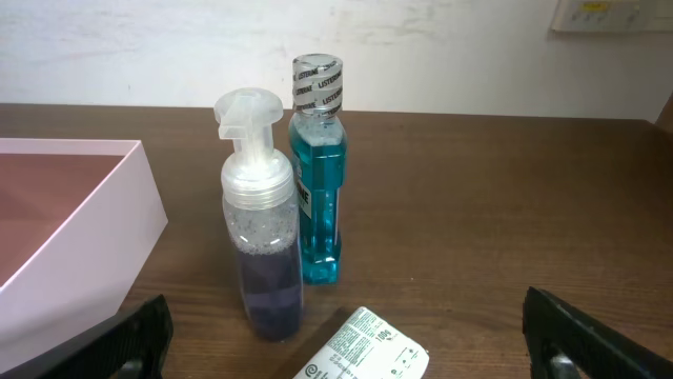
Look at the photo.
<question>Would it be a mistake to describe the foam pump bottle seen at (258, 183) as being to the right of the white packet seen at (368, 352) in this photo? Answer in JSON.</question>
<answer>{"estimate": "yes"}</answer>
<question>Suppose something hits the white packet seen at (368, 352) on the side next to the foam pump bottle seen at (258, 183). Does the white packet seen at (368, 352) move left or right in the image? Answer in JSON.</question>
<answer>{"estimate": "right"}</answer>
